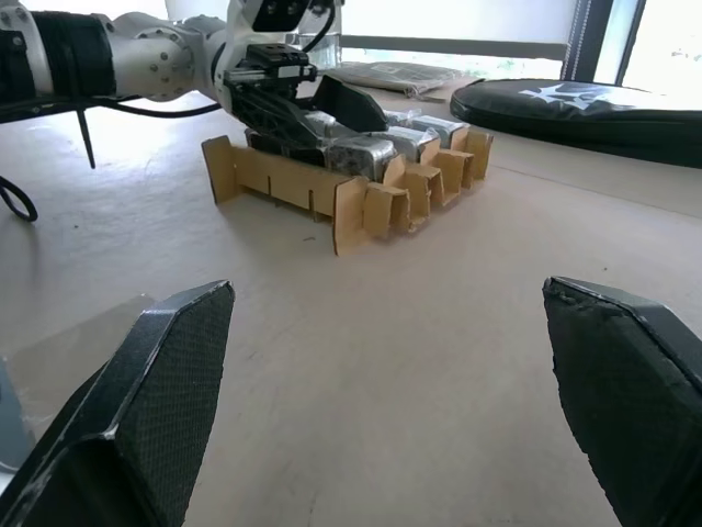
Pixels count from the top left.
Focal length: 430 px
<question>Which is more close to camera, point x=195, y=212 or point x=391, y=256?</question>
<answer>Point x=391, y=256</answer>
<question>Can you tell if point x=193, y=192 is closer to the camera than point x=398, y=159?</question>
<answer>No</answer>
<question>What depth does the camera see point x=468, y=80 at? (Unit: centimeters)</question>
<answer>64.8 cm</answer>
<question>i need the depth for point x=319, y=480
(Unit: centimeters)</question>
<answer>14.8 cm</answer>
